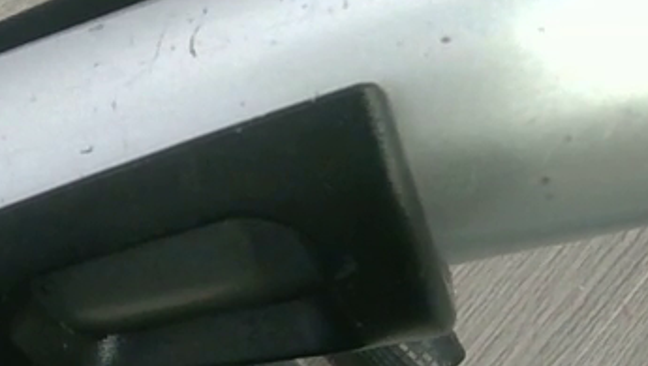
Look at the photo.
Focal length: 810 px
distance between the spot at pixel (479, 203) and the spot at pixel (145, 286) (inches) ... 1
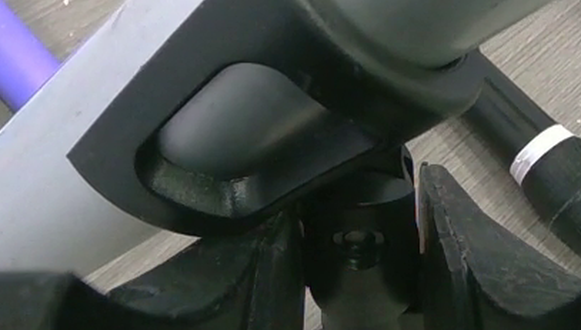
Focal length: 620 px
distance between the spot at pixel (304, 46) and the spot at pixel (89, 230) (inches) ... 2
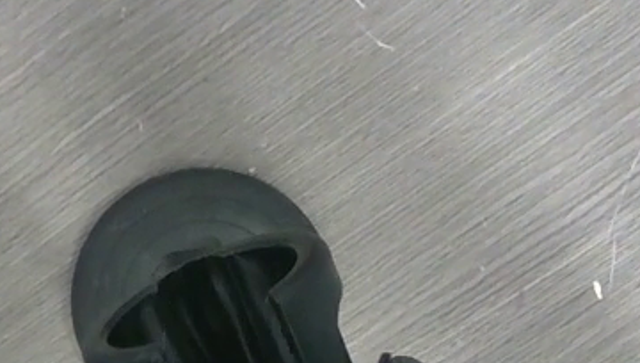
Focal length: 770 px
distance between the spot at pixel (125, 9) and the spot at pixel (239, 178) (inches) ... 3
